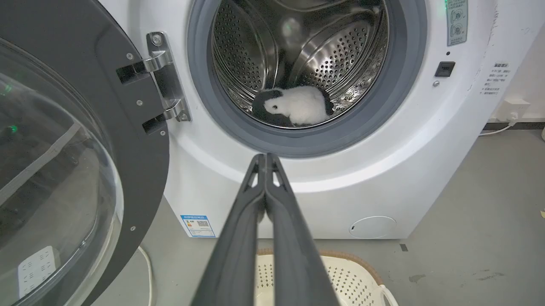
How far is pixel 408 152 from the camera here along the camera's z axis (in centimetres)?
37.9

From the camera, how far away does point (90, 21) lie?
20.8 centimetres

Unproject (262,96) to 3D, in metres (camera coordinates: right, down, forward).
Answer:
(-0.026, -0.166, 0.530)

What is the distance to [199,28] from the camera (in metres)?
0.29

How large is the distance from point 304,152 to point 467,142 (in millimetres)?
284

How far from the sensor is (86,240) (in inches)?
10.76

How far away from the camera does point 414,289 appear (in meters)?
0.51

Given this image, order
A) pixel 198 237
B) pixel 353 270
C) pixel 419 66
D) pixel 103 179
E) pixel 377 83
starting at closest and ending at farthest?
pixel 103 179
pixel 419 66
pixel 377 83
pixel 353 270
pixel 198 237

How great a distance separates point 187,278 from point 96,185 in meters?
0.40

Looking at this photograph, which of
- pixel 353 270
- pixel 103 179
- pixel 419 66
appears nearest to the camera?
pixel 103 179

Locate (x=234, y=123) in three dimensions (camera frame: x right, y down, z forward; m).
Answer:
(-0.070, -0.070, 0.380)

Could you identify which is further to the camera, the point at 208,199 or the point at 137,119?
the point at 208,199

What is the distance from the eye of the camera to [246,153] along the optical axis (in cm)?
41.8

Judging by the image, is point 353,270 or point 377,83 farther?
point 353,270

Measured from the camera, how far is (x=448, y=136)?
34.8 cm

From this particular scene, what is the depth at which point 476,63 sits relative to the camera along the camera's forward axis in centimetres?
27.9

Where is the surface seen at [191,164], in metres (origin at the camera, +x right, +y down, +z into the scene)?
(-0.163, 0.005, 0.422)

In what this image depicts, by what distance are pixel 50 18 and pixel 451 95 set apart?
50.9 centimetres

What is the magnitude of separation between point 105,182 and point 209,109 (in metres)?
0.19

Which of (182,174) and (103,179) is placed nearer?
(103,179)

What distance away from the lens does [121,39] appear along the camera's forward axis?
0.784ft

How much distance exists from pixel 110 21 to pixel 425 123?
47.0 cm

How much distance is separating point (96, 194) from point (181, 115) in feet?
0.57
